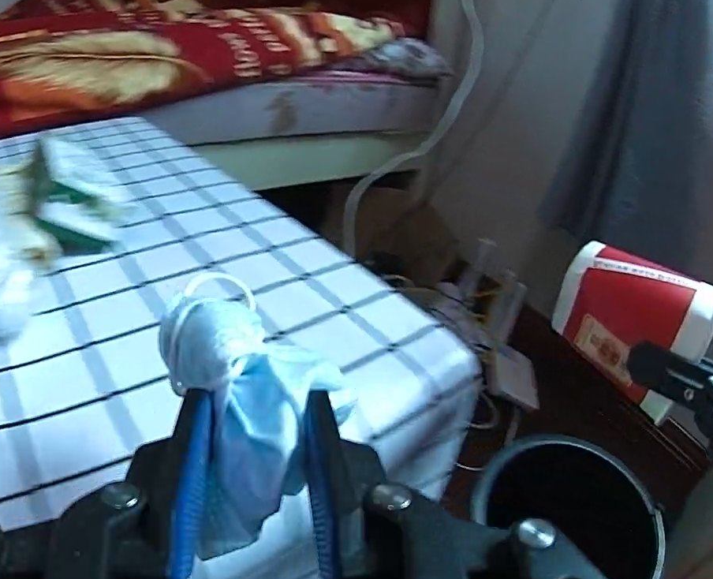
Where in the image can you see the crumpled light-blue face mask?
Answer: (248, 376)
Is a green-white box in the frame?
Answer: yes
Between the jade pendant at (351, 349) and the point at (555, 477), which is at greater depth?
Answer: can't see any jade pendant
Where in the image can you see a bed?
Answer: (110, 68)
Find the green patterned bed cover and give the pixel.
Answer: no green patterned bed cover in view
